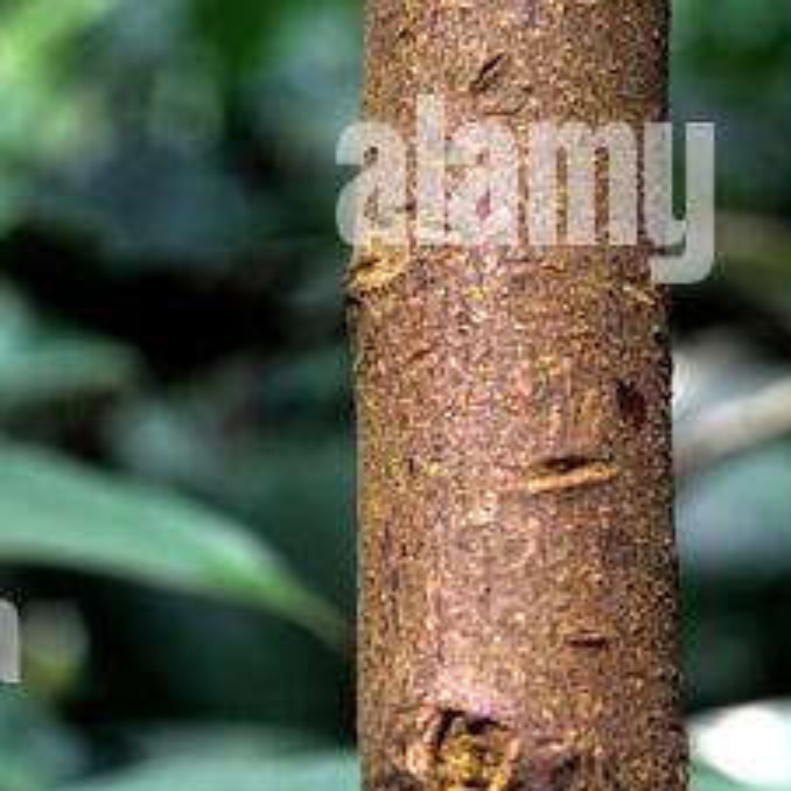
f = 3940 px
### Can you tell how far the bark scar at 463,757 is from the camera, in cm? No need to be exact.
61

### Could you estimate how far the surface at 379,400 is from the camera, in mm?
620

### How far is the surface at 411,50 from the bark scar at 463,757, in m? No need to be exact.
0.11

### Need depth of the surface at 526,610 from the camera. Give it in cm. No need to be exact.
61

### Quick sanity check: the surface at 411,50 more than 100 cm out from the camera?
no

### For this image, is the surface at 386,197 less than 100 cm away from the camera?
yes

